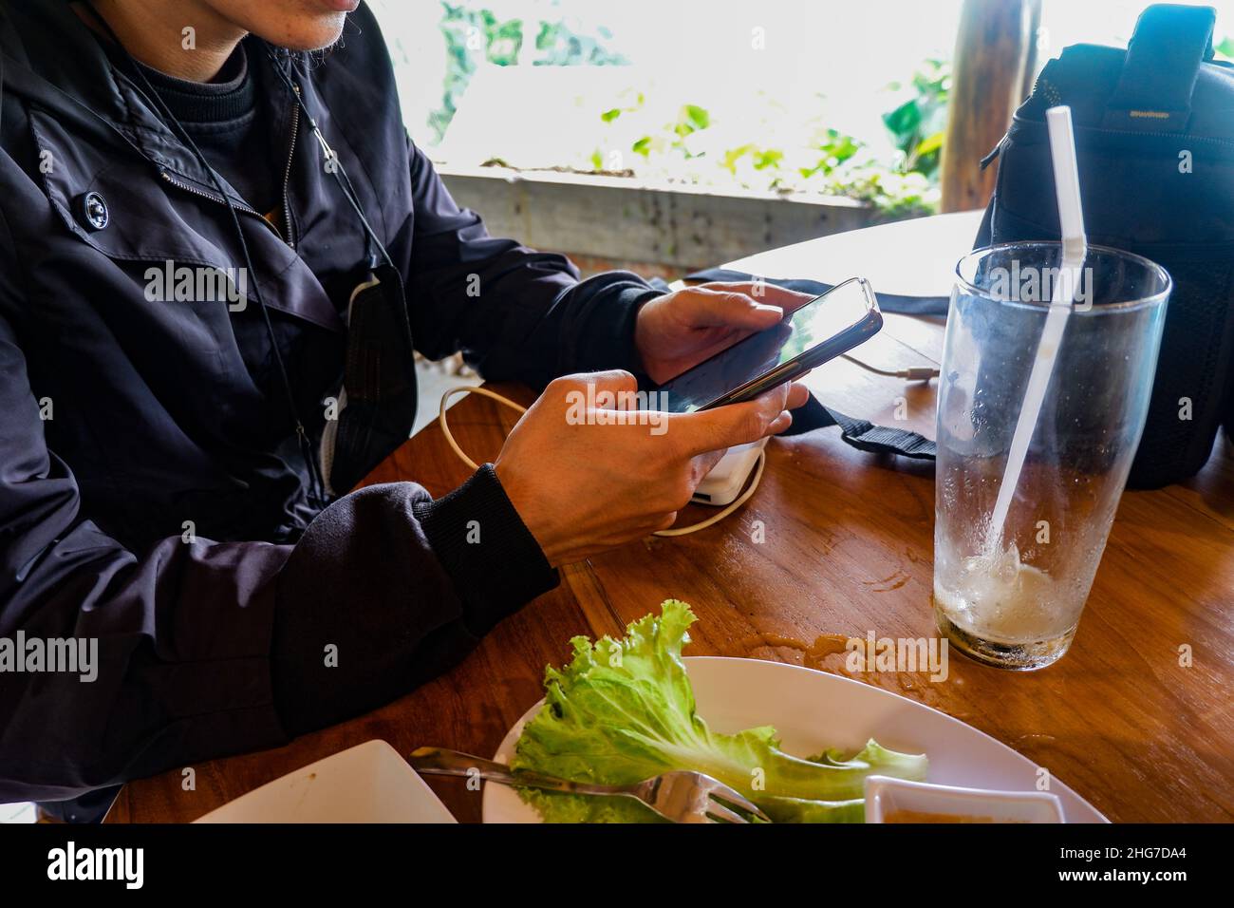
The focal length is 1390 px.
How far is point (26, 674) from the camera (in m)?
0.533
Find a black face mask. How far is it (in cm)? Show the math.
Pixel: (373, 383)
Endpoints: (350, 487), (393, 267)
Apparent size = sqrt((393 - 350)^2 + (487 - 267)^2) = 224 px
Physical size: about 13.3 cm
Distance = focal length * physical size / apparent size = 1390 * 13.3 / 224 = 82.5 cm
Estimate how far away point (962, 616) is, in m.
0.548
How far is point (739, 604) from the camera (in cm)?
58.0
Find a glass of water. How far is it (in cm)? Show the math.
Pixel: (1060, 457)
Endpoints: (998, 665), (1060, 246)
Apparent size = sqrt((1060 - 998)^2 + (665 - 246)^2) = 424 px
Physical size: about 16.1 cm
Distance = focal length * physical size / apparent size = 1390 * 16.1 / 424 = 52.8 cm
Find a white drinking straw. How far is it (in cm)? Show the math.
Pixel: (1053, 317)
Endpoints: (994, 551), (1068, 110)
Apparent size = sqrt((1068 - 994)^2 + (551 - 110)^2) = 447 px
Physical size: about 16.2 cm
Distance = focal length * physical size / apparent size = 1390 * 16.2 / 447 = 50.4 cm
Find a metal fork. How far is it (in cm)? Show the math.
Pixel: (649, 792)
Endpoints: (407, 760), (765, 814)
Apparent size = sqrt((765 - 407)^2 + (814 - 760)^2) = 362 px
Physical size: about 12.2 cm
Distance = focal length * physical size / apparent size = 1390 * 12.2 / 362 = 46.8 cm
